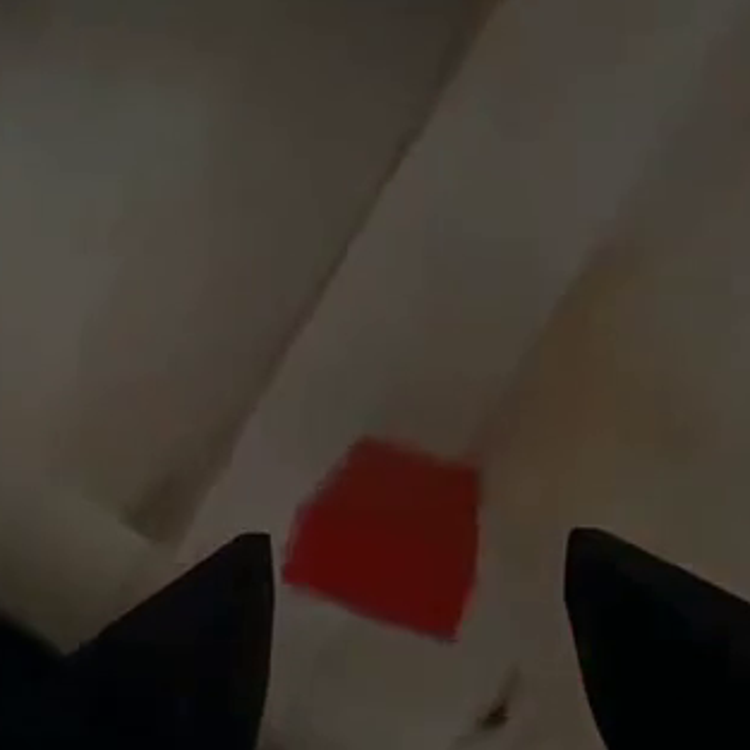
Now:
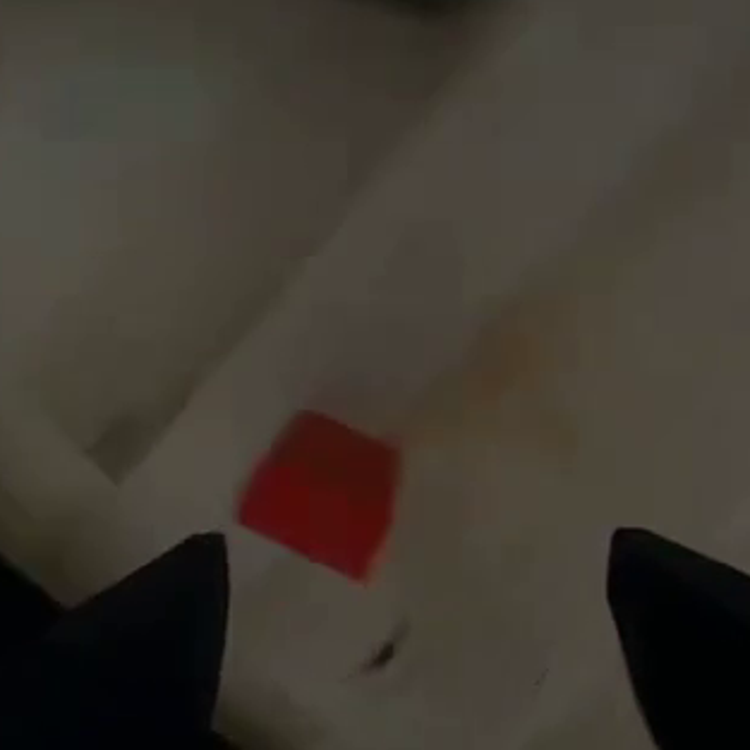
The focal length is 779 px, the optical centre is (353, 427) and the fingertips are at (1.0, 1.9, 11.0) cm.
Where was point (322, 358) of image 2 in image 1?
[375, 375]
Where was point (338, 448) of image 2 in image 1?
[406, 476]
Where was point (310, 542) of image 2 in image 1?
[387, 597]
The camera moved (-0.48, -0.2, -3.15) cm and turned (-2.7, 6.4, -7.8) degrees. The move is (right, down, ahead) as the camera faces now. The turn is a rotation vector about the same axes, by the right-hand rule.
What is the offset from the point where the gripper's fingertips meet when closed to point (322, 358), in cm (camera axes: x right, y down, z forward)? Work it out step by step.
Same point in image 1: (375, 375)
Lens distortion: small
Without the rotation = (375, 375) rotated by (2.7, -6.4, 7.8) degrees = (297, 335)
Disparity in x = 297 - 322 = -25 px
Pixels from centre = 297 - 353 = -56 px
Depth = (focal length × move right - pixels from centre × move ahead) / disparity = (779 × (-0.48) - (-56) × (-3.15)) / (-25) = (-373.92 - 176.4) / (-25) = -550.32 / (-25) = 22.0 cm
Right of the camera = (x - centre x) × depth / focal length = (322 - 353) × 22.0 / 779 = -0.9 cm
Down from the camera = (y - centre y) × depth / focal length = (358 - 427) × 22.0 / 779 = -1.9 cm
Offset = (right, down, depth) - fingertips = (-0.9, -1.9, 22.0) - (1.0, 1.9, 11.0) = (-1.9, -3.8, 11.0) cm
Between the fingers? no
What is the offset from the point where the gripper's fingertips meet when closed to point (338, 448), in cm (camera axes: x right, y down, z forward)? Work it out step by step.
Same point in image 1: (406, 476)
Lens distortion: small
Without the rotation = (406, 476) rotated by (2.7, -6.4, 7.8) degrees = (314, 440)
Disparity in x = 314 - 338 = -24 px
Pixels from centre = 314 - 353 = -39 px
Depth = (focal length × move right - pixels from centre × move ahead) / disparity = (779 × (-0.48) - (-39) × (-3.15)) / (-24) = (-373.92 - 122.85) / (-24) = -496.77 / (-24) = 20.7 cm
Right of the camera = (x - centre x) × depth / focal length = (338 - 353) × 20.7 / 779 = -0.4 cm
Down from the camera = (y - centre y) × depth / focal length = (448 - 427) × 20.7 / 779 = 0.6 cm
Offset = (right, down, depth) - fingertips = (-0.4, 0.6, 20.7) - (1.0, 1.9, 11.0) = (-1.4, -1.3, 9.7) cm
Between the fingers? no
